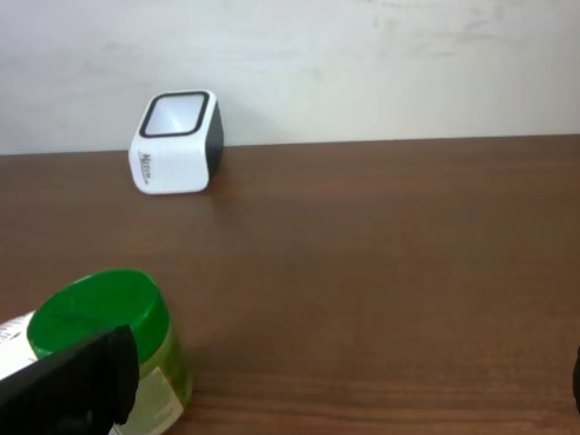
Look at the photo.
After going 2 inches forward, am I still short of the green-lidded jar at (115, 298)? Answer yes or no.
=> Yes.
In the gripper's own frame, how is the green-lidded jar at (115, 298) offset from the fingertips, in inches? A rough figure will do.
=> Left: 5 inches; down: 3 inches; forward: 5 inches.
